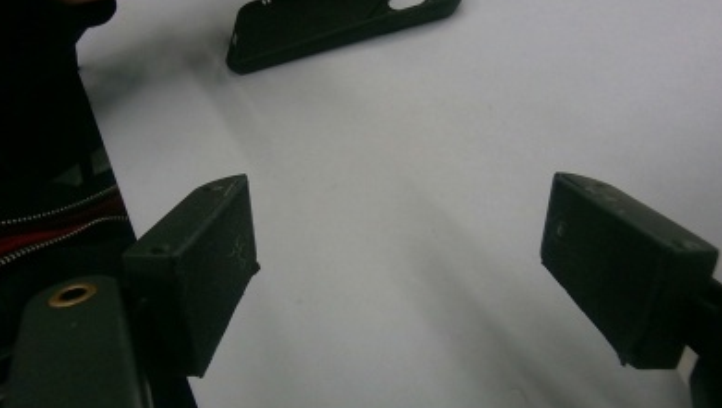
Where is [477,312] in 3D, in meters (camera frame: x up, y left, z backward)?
(-0.041, -0.044, -0.151)

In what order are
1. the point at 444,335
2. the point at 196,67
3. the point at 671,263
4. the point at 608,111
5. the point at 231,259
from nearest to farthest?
the point at 671,263 < the point at 231,259 < the point at 444,335 < the point at 608,111 < the point at 196,67

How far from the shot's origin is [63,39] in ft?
0.949

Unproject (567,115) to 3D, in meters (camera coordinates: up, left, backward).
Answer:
(0.042, -0.098, -0.188)

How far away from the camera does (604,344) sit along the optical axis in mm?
133

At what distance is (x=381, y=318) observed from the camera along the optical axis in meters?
0.161

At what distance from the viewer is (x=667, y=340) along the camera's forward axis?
73mm

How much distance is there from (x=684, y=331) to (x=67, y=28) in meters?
0.366

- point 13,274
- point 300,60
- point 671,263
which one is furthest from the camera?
point 300,60

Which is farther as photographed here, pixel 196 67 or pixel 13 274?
pixel 196 67

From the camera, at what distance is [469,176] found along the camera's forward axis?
0.185m

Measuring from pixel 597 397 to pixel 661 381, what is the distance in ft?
0.066

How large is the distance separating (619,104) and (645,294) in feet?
0.473

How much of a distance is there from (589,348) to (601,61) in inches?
5.70

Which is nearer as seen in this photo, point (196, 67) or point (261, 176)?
point (261, 176)

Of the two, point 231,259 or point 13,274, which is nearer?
point 231,259

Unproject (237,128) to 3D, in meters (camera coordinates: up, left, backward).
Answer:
(0.048, 0.078, -0.254)

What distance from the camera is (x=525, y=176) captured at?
0.177 metres

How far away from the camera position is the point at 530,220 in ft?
0.540

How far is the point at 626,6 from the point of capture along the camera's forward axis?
0.215 meters

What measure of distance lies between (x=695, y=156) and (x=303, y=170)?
0.581 feet

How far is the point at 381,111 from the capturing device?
0.226m

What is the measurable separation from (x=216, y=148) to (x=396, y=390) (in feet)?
0.585
